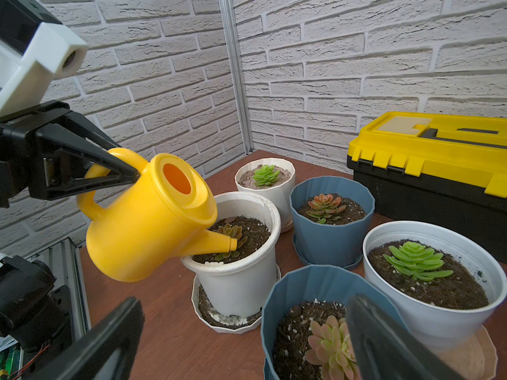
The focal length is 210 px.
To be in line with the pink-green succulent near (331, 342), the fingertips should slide 9 centimetres to the right.
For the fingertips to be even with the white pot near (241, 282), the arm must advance 15 centimetres.
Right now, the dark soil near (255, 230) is 29 centimetres from the gripper tips.
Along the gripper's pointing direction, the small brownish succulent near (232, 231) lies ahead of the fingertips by 22 centimetres.
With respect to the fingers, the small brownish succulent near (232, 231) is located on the left.
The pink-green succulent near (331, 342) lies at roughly 22 centimetres from the camera.
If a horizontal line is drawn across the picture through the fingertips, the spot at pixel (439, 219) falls above it.
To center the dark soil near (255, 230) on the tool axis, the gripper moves 1 centimetre to the right and 15 centimetres down.
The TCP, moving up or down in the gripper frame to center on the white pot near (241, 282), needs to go 16 centimetres down.
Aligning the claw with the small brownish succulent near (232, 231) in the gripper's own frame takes 3 centimetres to the left and 13 centimetres down.
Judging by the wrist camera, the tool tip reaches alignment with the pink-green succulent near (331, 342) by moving down.
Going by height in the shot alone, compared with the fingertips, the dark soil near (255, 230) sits higher.
